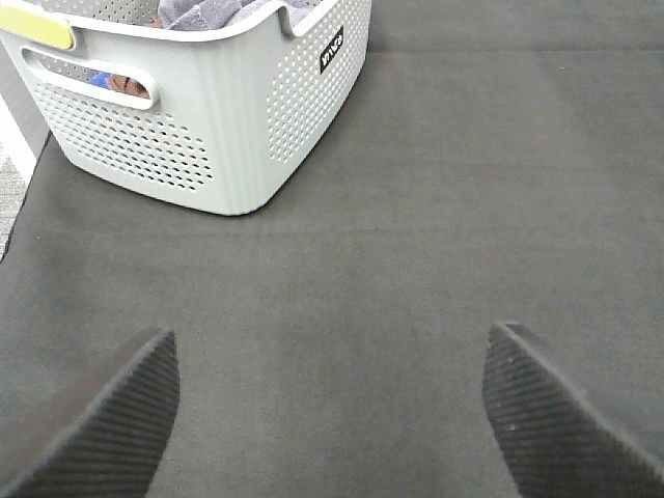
Q: Give the straight-line distance between the grey basket at (x=218, y=146) and the tool tip. [centimetres] A rough figure will do.
A: 32 centimeters
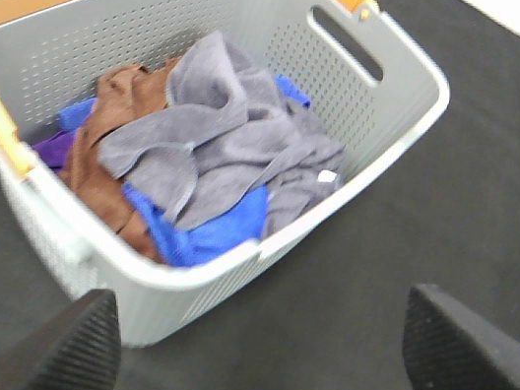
Q: Give the straight-line distance between the greyish-lavender towel at (x=219, y=136) and the tool tip. [centimetres] A rough figure will do.
A: 36 centimeters
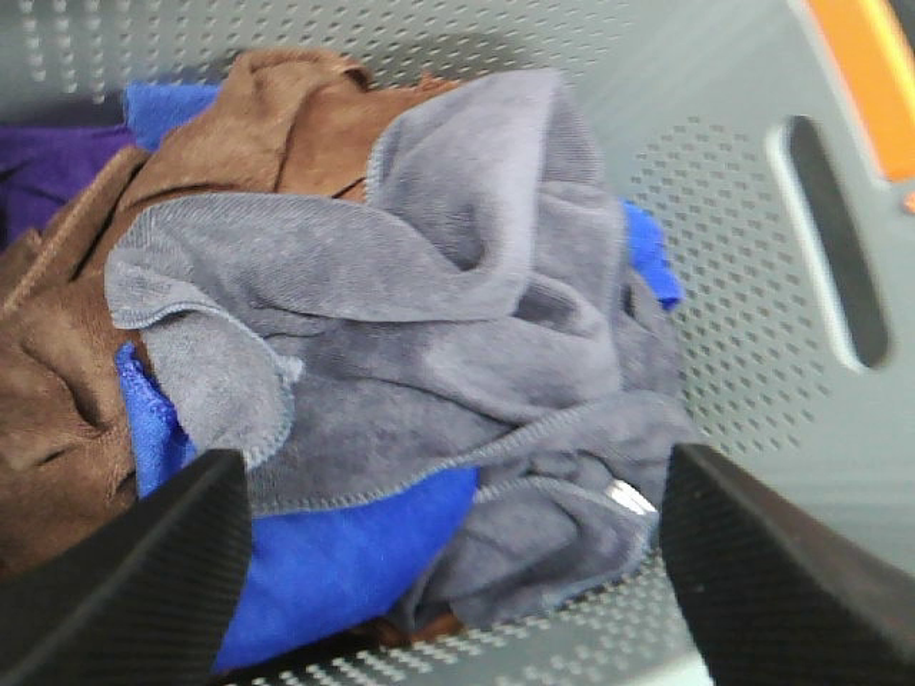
Q: Give the straight-line distance between the brown cloth at (x=245, y=129) and the tool tip. [centimetres] A rough figure will do.
A: 21 centimeters
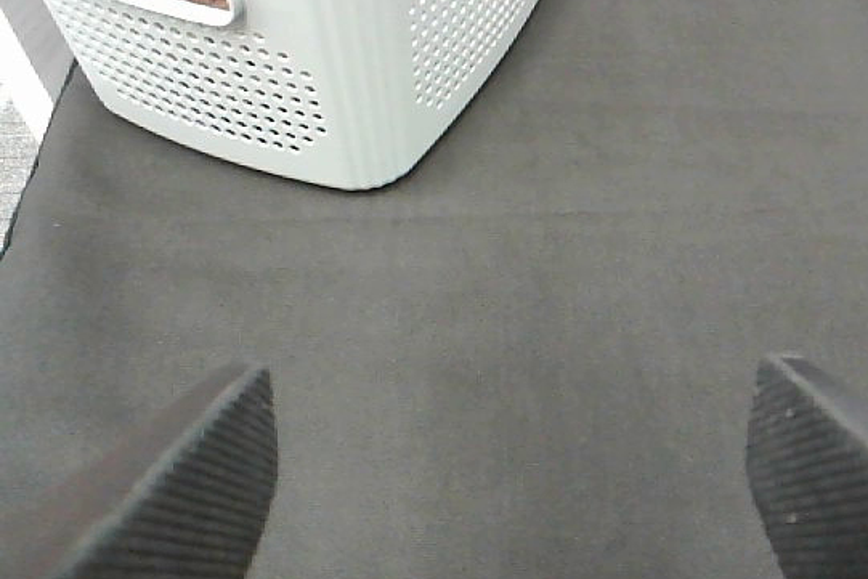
Q: Give the straight-line distance between the grey perforated basket at (x=337, y=48) and the tool tip. [centimetres] A rough figure will do.
A: 31 centimeters
